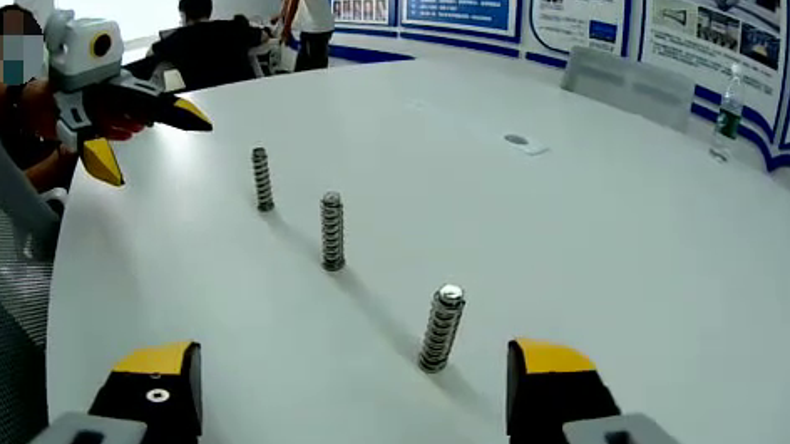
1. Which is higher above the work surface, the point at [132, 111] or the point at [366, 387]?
The point at [132, 111].
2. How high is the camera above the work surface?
6.8 inches.
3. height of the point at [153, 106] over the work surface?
4.0 inches.
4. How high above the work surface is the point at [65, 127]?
4.4 inches.
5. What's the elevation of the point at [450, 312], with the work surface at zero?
2.0 inches.
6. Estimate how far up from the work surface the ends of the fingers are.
2.3 inches.
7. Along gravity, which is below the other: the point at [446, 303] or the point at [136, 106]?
The point at [446, 303].
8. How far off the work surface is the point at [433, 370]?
0.0 inches.
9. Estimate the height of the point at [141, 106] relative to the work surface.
4.0 inches.
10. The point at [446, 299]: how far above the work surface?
2.2 inches.
